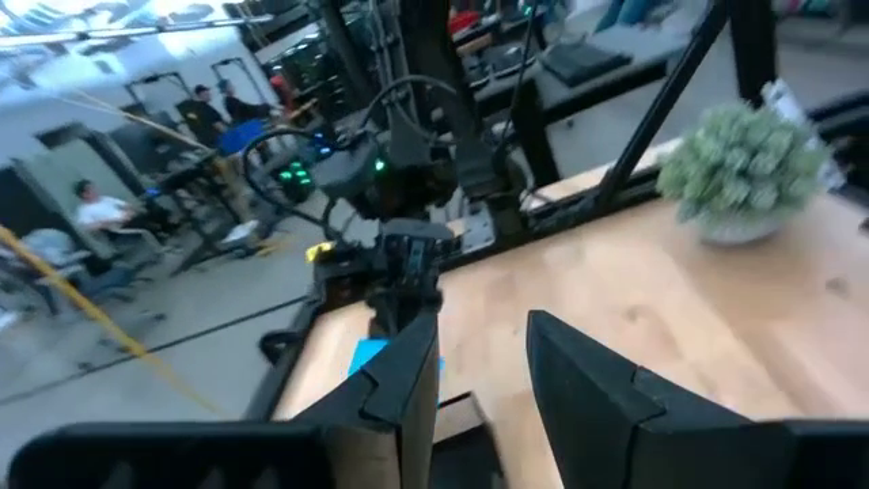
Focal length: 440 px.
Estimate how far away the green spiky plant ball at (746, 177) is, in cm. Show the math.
Physical size ≈ 12.0 cm
Edge pixels: (698, 128), (785, 218)
Apparent size = √((785 − 698)² + (218 − 128)²) = 125 px
Depth = focal length × physical size ÷ apparent size = 440 × 12.0 ÷ 125 = 42.2 cm
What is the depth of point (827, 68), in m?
2.48
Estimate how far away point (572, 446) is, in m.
0.08
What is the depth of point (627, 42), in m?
1.13
